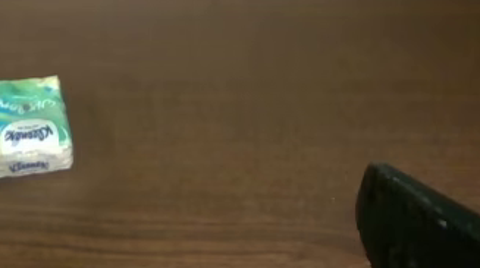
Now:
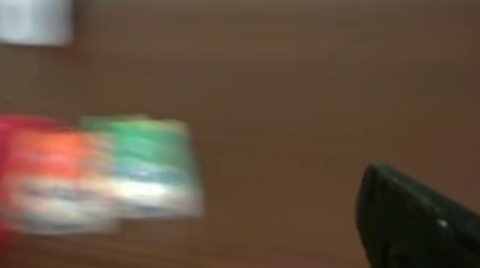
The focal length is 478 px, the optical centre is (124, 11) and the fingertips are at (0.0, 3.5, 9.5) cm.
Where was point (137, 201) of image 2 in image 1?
[12, 159]
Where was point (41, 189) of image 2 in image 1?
out of view
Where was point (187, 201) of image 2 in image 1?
[62, 154]
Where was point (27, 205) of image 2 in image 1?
out of view
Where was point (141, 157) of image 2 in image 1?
[18, 114]
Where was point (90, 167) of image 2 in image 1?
out of view
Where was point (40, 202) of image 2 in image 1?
out of view
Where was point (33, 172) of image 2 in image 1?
out of view
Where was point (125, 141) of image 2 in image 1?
[3, 99]
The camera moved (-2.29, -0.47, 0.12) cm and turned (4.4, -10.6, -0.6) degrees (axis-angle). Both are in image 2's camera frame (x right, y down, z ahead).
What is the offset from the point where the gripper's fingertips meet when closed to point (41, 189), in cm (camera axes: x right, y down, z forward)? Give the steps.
Same point in image 1: out of view, so can't triangulate
Depth by eye ≈ 30.9 cm
Right of the camera = (x - centre x) · depth / focal length = (41 - 124) · 30.9 / 478 = -5.4 cm
Down from the camera = (y - centre y) · depth / focal length = (189 - 11) · 30.9 / 478 = 11.5 cm
From the fingertips = (right, down, depth) - fingertips = (-5.4, 11.5, 30.9) - (0.0, 3.5, 9.5) = (-5.4, 8.0, 21.4) cm
Between the fingers? no
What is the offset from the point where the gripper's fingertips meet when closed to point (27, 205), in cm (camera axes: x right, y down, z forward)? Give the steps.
Same point in image 1: out of view, so can't triangulate
Depth by eye ≈ 30.4 cm
Right of the camera ≈ -6.3 cm
Down from the camera ≈ 12.5 cm
From the fingertips = (right, down, depth) - fingertips = (-6.3, 12.5, 30.4) - (0.0, 3.5, 9.5) = (-6.3, 9.0, 20.9) cm
Between the fingers? no
